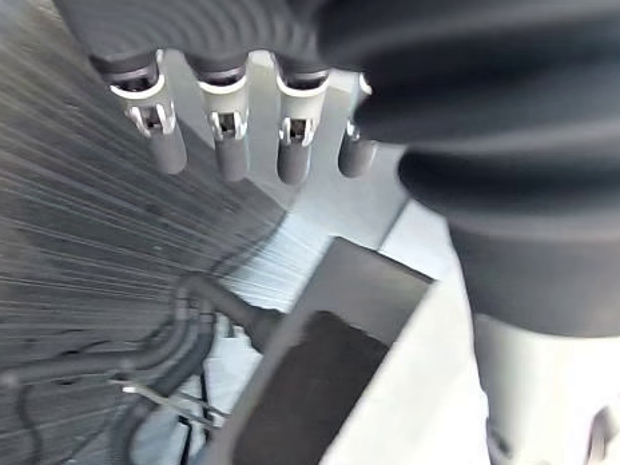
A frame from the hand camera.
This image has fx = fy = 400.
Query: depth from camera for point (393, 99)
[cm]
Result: Somewhere near 6.6 cm.
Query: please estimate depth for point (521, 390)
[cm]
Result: It's roughly 14.4 cm from the lens.
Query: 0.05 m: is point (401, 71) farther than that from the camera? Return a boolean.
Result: True
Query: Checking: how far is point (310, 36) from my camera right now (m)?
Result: Approximately 0.073 m.
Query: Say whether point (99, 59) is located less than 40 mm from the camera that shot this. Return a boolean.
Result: False
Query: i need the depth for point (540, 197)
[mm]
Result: Roughly 64 mm from the viewpoint.
